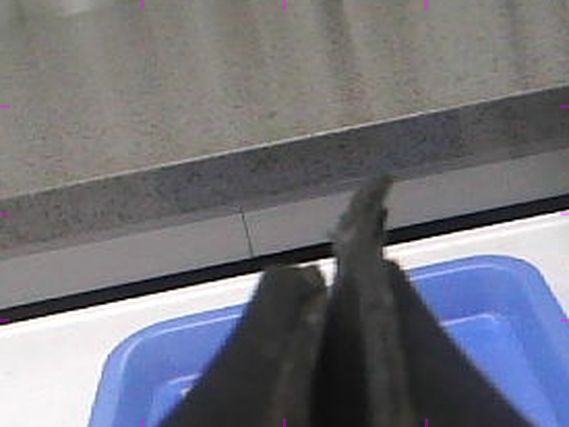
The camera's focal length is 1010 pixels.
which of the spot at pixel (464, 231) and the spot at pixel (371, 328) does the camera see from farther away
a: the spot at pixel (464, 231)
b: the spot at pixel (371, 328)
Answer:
a: the spot at pixel (464, 231)
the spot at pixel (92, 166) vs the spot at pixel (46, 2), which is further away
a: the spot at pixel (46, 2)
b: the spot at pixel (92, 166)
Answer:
a: the spot at pixel (46, 2)
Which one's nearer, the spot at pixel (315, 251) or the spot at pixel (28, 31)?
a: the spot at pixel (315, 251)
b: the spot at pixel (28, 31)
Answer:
a: the spot at pixel (315, 251)
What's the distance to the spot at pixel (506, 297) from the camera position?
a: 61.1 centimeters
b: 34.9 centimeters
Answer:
a: 61.1 centimeters
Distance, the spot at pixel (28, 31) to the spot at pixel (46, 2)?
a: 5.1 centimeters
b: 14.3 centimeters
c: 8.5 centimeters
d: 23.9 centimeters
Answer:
c: 8.5 centimeters
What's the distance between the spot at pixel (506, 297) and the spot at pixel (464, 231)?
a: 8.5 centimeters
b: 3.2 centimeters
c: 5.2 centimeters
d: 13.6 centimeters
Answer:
d: 13.6 centimeters
